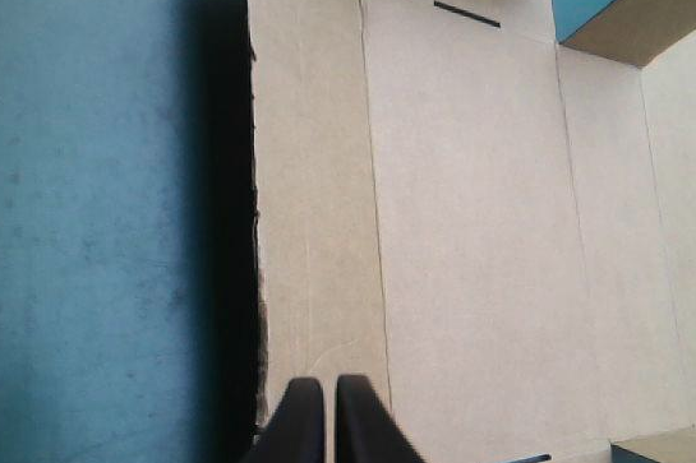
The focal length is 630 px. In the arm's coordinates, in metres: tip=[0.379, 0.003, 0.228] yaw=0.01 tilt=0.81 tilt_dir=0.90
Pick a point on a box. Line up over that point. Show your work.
Box: pixel (471, 237)
Spot straight below the gripper: (103, 421)
Error right in the image: about 0.212 m
Error up in the image: about 0.102 m
Image right, in the arm's axes = (cos(yaw), sin(yaw)) = (cos(0.01), sin(0.01)) = (1.000, 0.010)
Image up, in the arm's axes = (-sin(yaw), cos(yaw)) = (-0.010, 1.000)
Move = error right * image right + error up * image up = 0.212 * (1.000, 0.010) + 0.102 * (-0.010, 1.000) = (0.211, 0.104) m
New position = tip + move = (0.379, 0.003) + (0.211, 0.104) = (0.590, 0.107) m
Length of the move = sqrt(0.211^2 + 0.104^2) = 0.235 m
Lined up before the move (within 0.02 m)? 0.235 >= 0.02, so no
